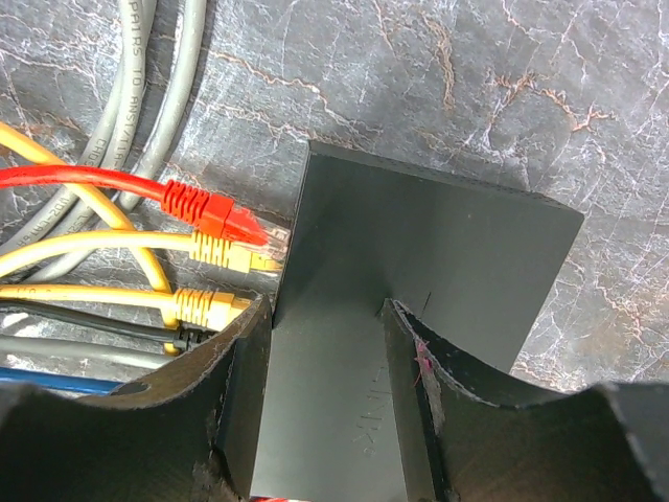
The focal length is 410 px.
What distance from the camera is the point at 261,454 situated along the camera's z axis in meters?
0.17

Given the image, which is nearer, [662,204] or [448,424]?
[448,424]

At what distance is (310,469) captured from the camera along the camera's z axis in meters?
0.18

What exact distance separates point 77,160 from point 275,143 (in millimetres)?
71

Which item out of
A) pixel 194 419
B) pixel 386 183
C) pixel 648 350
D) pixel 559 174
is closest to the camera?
pixel 194 419

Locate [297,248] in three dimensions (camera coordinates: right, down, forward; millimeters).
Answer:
(-12, -1, 139)

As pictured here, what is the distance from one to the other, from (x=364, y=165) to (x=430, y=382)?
7.2 cm

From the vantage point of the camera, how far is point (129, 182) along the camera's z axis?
129 mm

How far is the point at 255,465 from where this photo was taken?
176mm

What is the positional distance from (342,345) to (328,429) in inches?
1.69

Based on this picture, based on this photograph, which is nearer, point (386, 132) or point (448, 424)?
point (448, 424)

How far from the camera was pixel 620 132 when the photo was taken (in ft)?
0.52

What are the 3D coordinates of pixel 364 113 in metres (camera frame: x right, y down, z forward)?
(0.012, -0.050, 0.148)

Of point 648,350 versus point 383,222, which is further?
point 648,350

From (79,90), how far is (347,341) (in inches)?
5.10

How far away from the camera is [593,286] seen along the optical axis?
0.18 metres

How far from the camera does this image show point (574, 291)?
0.18 meters

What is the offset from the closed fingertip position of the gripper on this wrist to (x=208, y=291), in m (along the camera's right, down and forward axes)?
(-0.048, -0.005, 0.016)

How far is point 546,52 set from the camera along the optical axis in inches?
5.68

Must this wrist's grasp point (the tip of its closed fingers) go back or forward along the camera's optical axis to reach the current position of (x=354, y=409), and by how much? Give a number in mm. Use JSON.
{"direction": "forward", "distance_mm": 20}

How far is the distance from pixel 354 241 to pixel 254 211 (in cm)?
4.5

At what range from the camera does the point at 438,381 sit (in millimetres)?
77

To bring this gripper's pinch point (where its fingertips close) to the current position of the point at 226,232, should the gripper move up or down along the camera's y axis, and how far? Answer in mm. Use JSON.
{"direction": "up", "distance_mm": 27}

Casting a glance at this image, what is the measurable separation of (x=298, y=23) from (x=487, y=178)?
90 mm

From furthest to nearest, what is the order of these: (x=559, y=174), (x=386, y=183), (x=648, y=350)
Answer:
(x=648, y=350)
(x=559, y=174)
(x=386, y=183)

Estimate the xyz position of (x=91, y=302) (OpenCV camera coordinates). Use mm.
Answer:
(-101, 21, 171)

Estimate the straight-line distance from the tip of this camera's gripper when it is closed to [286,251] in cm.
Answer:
2.6
